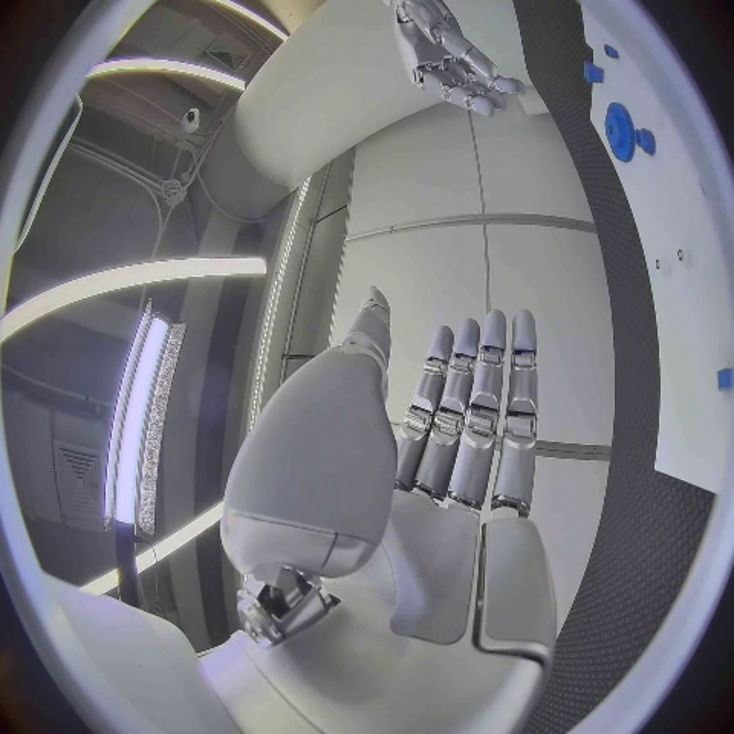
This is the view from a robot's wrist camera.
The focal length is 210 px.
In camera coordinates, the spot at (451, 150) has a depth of 35.0 inches.
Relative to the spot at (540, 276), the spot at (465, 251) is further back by 7.1 inches.
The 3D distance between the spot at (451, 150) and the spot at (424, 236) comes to 20.2 inches.
